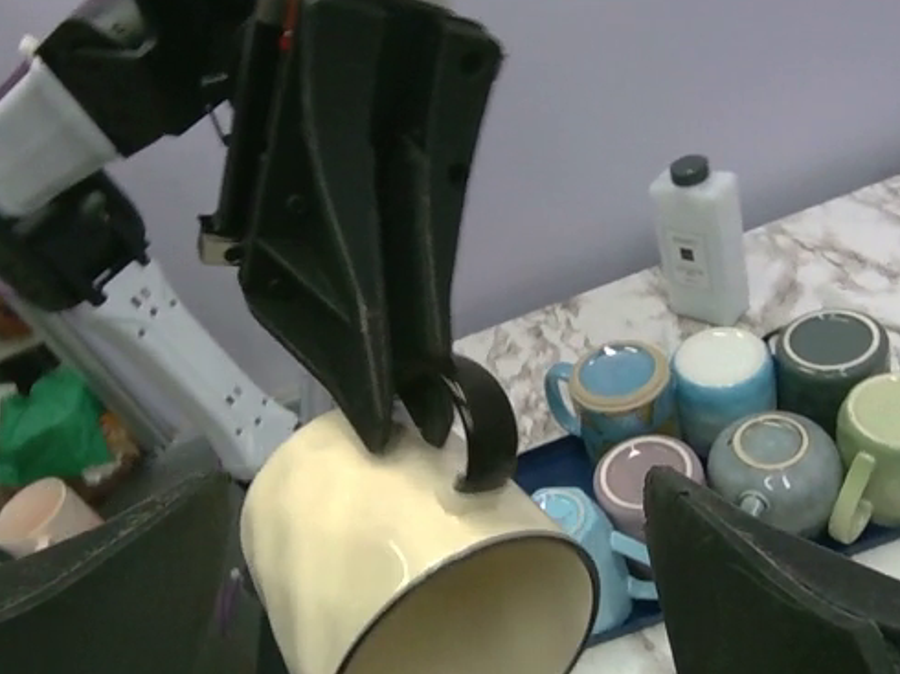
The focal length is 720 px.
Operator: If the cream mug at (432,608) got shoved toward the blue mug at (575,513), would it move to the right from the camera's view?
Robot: yes
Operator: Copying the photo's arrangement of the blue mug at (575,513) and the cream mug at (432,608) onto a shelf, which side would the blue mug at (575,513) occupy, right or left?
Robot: right
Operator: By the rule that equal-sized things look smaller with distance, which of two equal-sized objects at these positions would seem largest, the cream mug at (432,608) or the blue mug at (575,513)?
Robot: the cream mug
